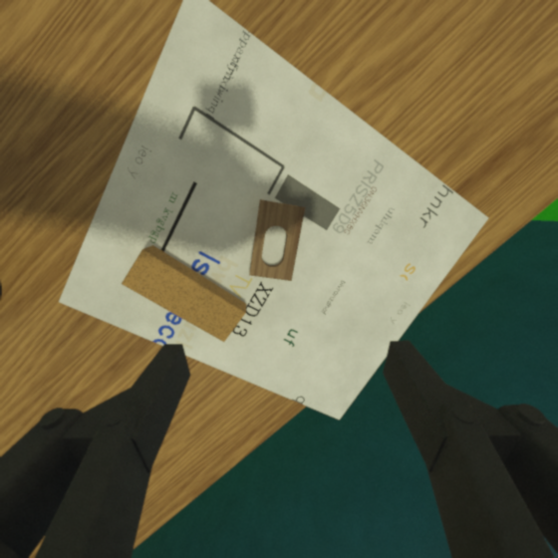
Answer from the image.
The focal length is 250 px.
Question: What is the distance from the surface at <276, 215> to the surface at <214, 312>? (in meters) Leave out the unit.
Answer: 0.12

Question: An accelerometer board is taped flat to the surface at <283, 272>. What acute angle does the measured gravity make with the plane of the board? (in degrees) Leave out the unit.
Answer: 90

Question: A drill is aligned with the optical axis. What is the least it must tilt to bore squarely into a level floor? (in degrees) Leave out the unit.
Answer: 17

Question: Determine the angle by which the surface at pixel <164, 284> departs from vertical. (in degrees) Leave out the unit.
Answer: 90

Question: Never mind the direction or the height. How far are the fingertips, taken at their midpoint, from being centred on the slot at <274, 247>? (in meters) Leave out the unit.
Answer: 0.02

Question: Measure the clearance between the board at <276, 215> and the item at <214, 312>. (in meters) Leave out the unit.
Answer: 0.03

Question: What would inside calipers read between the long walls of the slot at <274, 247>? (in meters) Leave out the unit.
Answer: 0.02

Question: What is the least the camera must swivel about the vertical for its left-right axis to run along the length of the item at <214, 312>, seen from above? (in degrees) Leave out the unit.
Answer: 36

